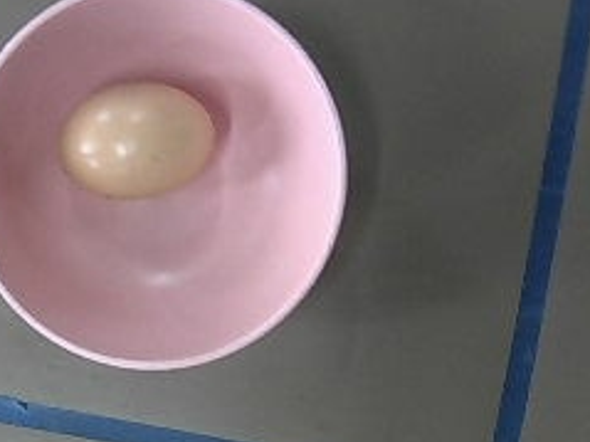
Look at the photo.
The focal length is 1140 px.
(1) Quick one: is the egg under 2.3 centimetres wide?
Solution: No
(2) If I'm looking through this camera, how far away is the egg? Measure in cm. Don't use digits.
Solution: Forty-two centimetres
